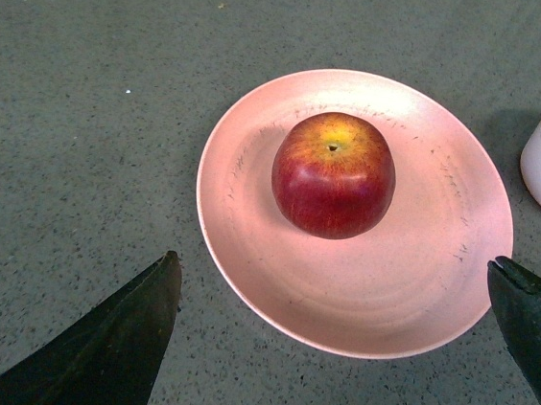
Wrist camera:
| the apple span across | 7.4 cm |
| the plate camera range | 25.9 cm |
